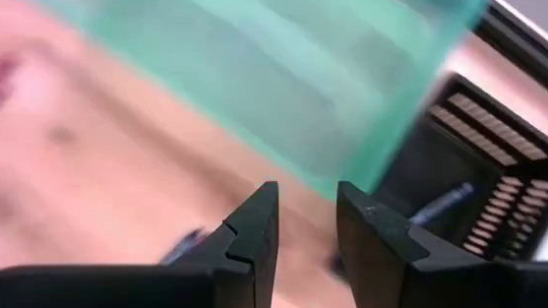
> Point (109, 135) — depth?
approximately 250 mm
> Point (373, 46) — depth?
approximately 261 mm
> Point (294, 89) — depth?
approximately 257 mm
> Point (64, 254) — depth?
approximately 243 mm
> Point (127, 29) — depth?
approximately 255 mm
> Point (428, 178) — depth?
approximately 255 mm
